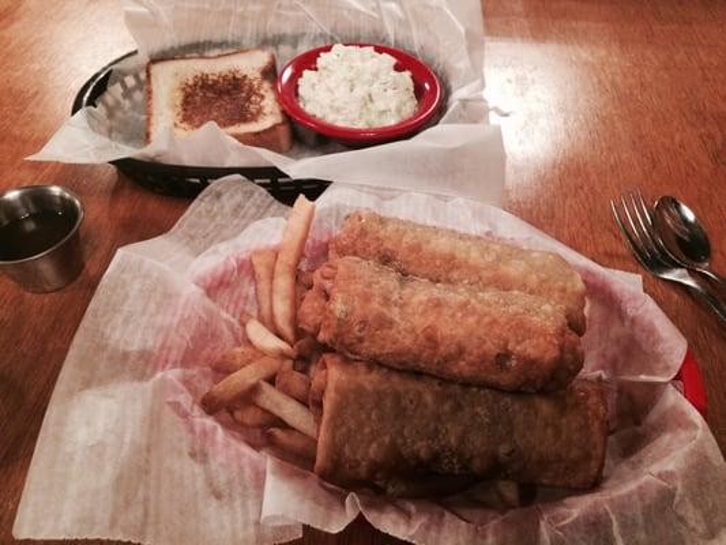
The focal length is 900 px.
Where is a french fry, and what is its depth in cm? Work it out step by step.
Location: (290, 267)
Opposite edges: (281, 335), (301, 195)
Size in the image = sqrt((301 - 281)**2 + (335 - 195)**2) = 141 px
Physical size ~ 6.7 cm
Depth = focal length * physical size / size in the image = 900 * 6.7 / 141 = 42.8 cm
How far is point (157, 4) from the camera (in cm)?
60.2
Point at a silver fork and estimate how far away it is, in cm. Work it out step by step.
Location: (651, 250)
Opposite edges: (612, 199), (725, 322)
Size in the image = sqrt((725 - 612)**2 + (322 - 199)**2) = 167 px
Physical size ~ 9.3 cm
Depth = focal length * physical size / size in the image = 900 * 9.3 / 167 = 50.1 cm
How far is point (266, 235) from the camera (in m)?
0.46
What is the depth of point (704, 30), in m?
0.70
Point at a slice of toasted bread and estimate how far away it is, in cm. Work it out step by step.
Location: (218, 97)
Opposite edges: (147, 86), (281, 108)
Size in the image = sqrt((281 - 147)**2 + (108 - 86)**2) = 136 px
Physical size ~ 8.7 cm
Depth = focal length * physical size / size in the image = 900 * 8.7 / 136 = 57.6 cm
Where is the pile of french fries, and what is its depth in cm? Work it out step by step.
Location: (274, 353)
Opposite edges: (269, 451), (301, 195)
Size in the image = sqrt((301 - 269)**2 + (451 - 195)**2) = 258 px
Physical size ~ 11.6 cm
Depth = focal length * physical size / size in the image = 900 * 11.6 / 258 = 40.5 cm
